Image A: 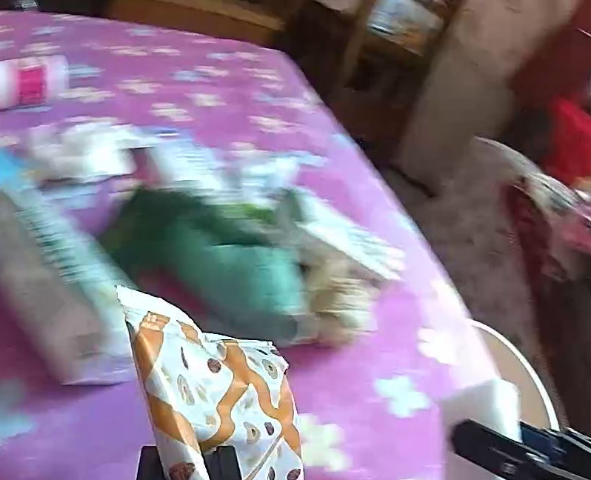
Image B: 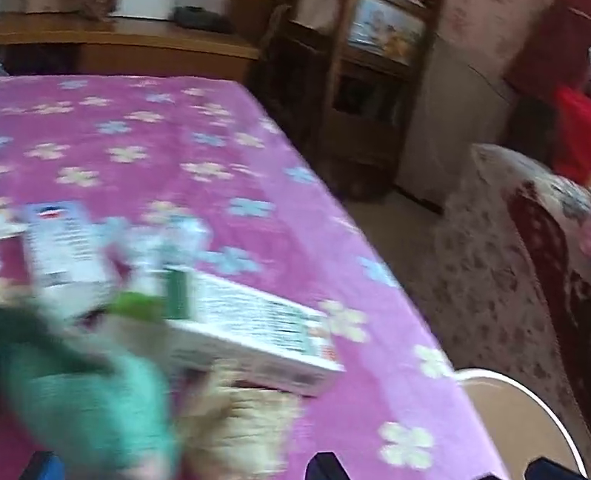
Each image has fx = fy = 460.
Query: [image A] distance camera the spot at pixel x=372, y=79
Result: about 163.8 centimeters
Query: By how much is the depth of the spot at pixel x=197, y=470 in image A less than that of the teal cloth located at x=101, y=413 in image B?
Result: 6.8 centimeters
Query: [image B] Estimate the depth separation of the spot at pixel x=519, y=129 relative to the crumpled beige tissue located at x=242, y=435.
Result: about 134.2 centimeters
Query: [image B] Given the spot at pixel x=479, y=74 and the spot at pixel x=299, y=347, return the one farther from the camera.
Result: the spot at pixel x=479, y=74
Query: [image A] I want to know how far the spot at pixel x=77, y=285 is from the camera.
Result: about 18.0 centimeters
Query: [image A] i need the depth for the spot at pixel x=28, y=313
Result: about 17.0 centimeters
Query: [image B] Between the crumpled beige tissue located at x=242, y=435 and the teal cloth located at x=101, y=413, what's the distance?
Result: about 6.3 centimeters
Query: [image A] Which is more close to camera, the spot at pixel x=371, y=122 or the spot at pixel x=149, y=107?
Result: the spot at pixel x=149, y=107
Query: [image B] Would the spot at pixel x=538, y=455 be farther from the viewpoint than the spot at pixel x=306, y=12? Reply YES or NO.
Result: NO
